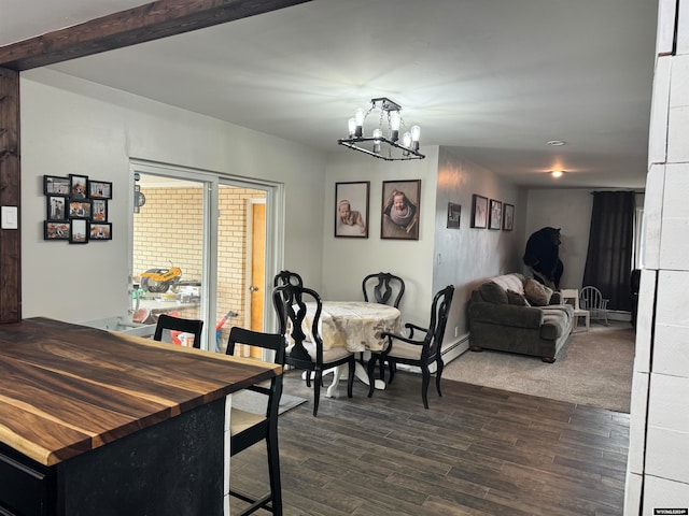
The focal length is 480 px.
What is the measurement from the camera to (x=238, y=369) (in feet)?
6.07

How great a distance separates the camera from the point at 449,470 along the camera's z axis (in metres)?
2.90

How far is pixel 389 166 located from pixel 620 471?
10.9 feet

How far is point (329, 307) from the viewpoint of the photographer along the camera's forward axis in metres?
4.43

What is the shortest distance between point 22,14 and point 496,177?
612 cm

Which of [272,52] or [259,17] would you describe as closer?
[259,17]

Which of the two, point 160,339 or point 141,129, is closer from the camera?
point 160,339

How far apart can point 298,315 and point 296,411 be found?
2.50 ft

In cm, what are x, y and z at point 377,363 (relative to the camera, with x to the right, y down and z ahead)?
(35, 112, 510)

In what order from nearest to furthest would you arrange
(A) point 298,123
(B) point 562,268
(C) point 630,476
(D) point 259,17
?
(C) point 630,476, (D) point 259,17, (A) point 298,123, (B) point 562,268

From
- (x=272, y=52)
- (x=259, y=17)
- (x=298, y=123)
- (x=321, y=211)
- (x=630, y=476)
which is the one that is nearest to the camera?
(x=630, y=476)

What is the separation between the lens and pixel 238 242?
4621 millimetres

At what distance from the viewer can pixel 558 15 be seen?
196cm

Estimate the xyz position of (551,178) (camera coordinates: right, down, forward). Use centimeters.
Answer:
(312, -119, 731)

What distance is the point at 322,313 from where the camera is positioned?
4094 millimetres

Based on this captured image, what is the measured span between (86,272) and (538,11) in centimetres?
292

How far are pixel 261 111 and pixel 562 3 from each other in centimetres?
233

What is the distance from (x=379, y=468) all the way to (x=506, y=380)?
2.37m

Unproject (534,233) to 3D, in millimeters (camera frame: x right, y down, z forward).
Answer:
(3458, -441, 8820)

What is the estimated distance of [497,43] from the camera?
7.39 ft

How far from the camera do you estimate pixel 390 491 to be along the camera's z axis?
8.68 ft

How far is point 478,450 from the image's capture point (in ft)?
10.4

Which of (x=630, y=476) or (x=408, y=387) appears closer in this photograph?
(x=630, y=476)
